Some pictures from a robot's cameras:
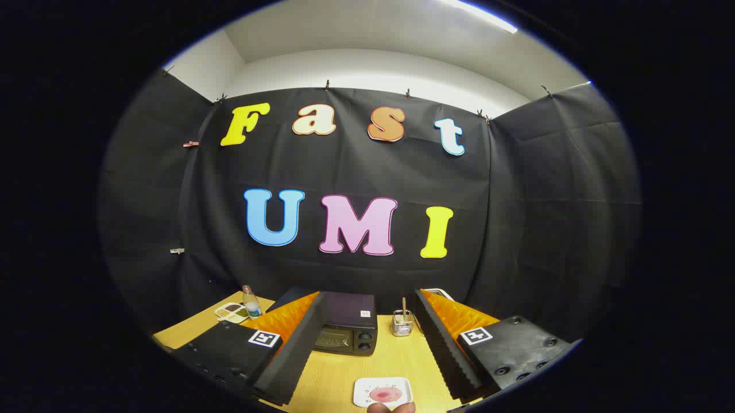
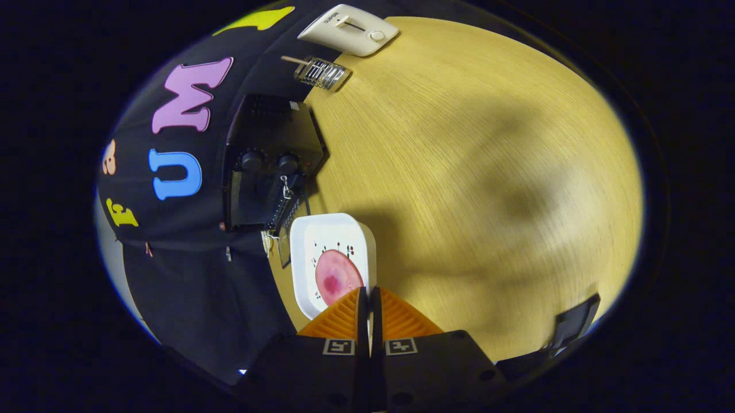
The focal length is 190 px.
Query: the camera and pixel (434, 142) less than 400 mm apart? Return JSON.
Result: {"estimate": true}
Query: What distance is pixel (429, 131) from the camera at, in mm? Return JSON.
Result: {"estimate_mm": 193}
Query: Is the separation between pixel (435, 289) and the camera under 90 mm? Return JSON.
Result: {"estimate": false}
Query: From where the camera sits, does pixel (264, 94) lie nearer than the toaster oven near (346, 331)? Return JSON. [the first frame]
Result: {"estimate": false}
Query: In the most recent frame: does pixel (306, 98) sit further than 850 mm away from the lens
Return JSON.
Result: {"estimate": false}
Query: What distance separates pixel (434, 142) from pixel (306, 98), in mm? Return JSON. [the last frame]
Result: {"estimate_mm": 461}
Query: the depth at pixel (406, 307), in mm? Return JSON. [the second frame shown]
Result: {"estimate_mm": 110}
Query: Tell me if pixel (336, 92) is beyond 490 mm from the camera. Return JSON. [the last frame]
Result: {"estimate": false}
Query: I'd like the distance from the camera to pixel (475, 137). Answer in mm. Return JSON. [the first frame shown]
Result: {"estimate_mm": 979}
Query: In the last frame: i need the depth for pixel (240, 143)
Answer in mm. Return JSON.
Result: {"estimate_mm": 228}
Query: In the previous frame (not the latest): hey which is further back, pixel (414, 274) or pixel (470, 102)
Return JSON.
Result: {"estimate": "pixel (470, 102)"}
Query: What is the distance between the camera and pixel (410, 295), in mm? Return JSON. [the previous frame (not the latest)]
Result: {"estimate_mm": 879}
